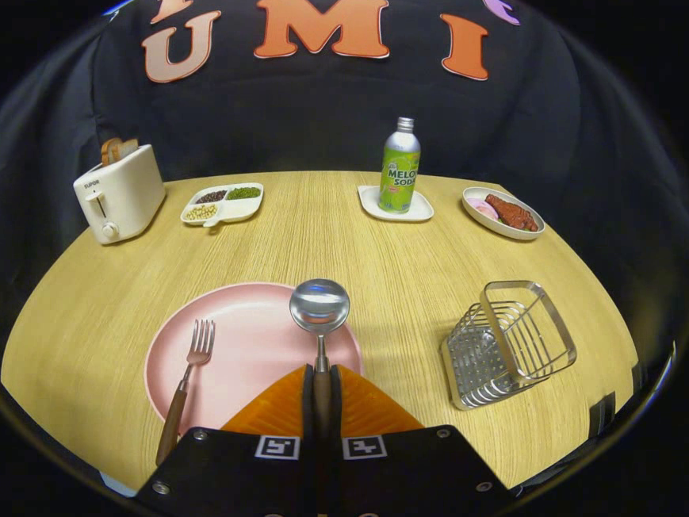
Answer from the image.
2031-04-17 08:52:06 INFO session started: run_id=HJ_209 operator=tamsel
(1) Along the viewing direction, how far away is the plate at pixel [253, 340] (centimetres)? Roughly is fine. Tell me briefly.
Solution: It's roughly 23 cm from the lens.
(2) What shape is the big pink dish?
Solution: Round
(3) From where this photo was taken, how far away is the fork at pixel [175, 416] (centimetres)? Roughly is fine. Tell me briefly.
Solution: Around 13 cm.
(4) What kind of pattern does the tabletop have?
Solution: Wood grain
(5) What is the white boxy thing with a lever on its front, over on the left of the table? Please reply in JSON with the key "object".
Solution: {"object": "toaster"}
(6) Estimate how far from the lens the spoon at pixel [320, 316] is. In centimetres, please. Roughly is fine. Tell me briefly.
Solution: Its depth is about 16 cm.
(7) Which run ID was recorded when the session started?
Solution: The run ID recorded was HJ_209.
